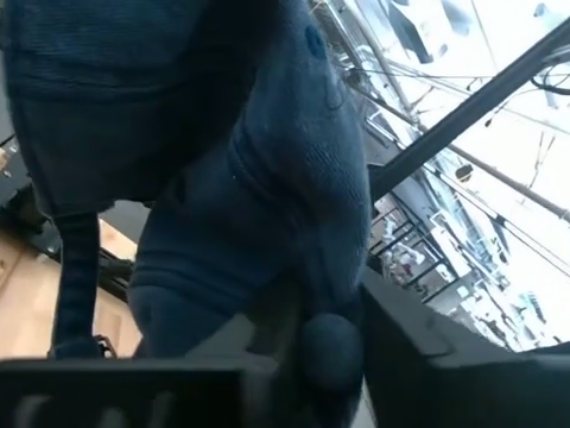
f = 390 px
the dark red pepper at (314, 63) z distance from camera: no dark red pepper in this image
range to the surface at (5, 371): 34 mm
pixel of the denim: (318, 256)
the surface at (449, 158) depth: 4332 mm
